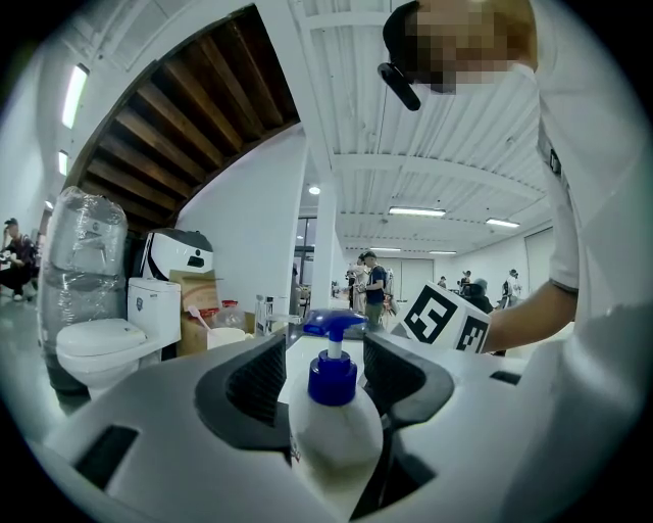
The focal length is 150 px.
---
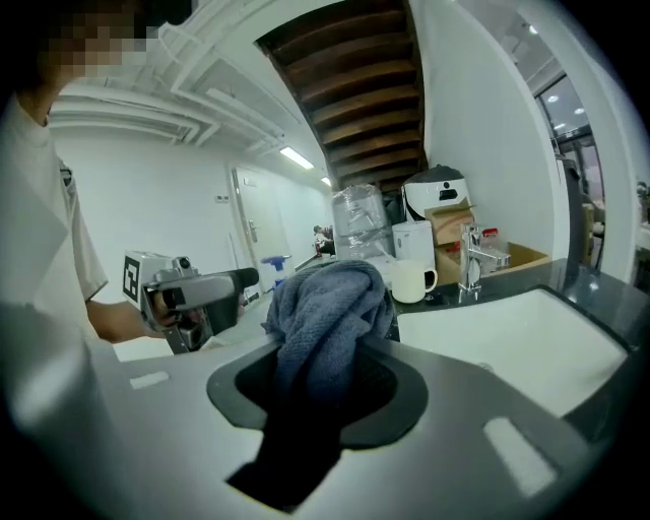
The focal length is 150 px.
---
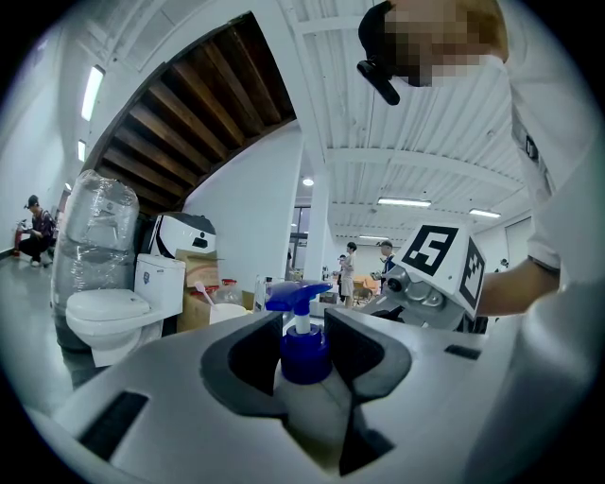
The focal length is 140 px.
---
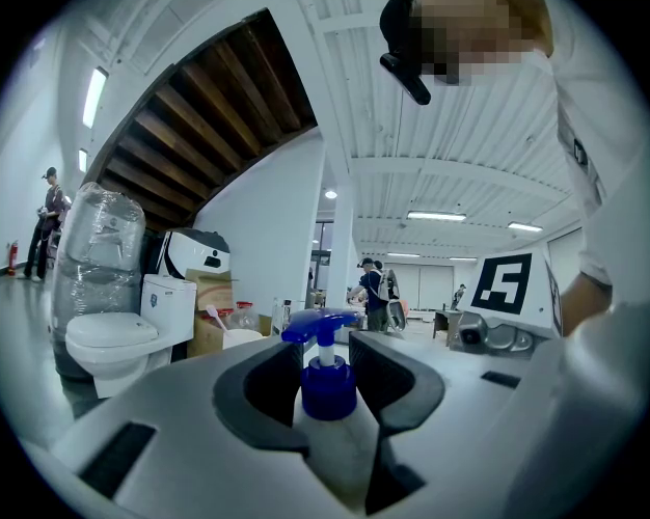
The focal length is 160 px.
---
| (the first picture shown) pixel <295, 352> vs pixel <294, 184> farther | pixel <294, 184> |
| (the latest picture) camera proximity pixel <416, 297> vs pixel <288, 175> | pixel <288, 175> |
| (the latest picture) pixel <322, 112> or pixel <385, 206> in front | pixel <322, 112> |
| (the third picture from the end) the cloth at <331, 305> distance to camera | 0.08 m |
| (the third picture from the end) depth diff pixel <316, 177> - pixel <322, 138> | 2.74 m |
